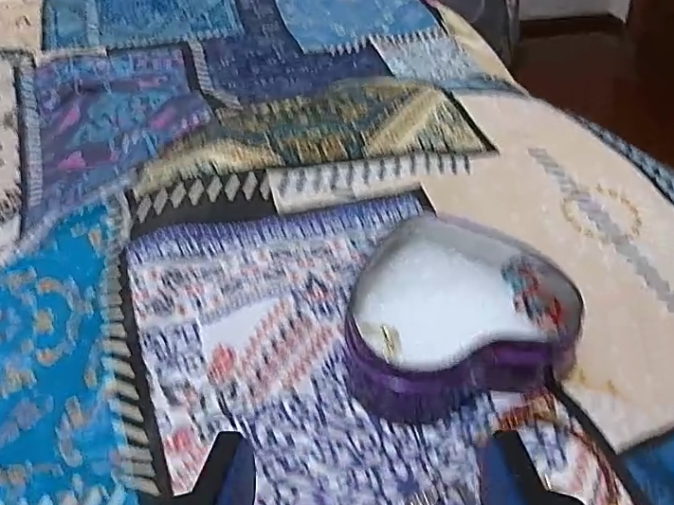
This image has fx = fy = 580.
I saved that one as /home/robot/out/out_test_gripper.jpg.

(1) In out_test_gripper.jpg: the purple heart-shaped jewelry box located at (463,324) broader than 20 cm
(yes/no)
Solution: no
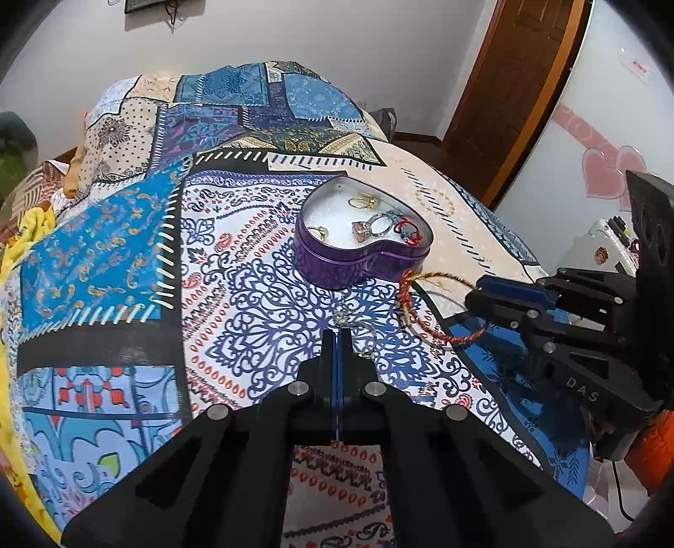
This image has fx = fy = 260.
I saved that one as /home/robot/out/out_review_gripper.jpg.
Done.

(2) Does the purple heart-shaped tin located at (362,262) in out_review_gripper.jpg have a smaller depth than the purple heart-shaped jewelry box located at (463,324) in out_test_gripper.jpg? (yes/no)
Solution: yes
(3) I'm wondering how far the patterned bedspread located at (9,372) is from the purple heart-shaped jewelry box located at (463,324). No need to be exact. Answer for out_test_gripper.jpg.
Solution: 22 cm
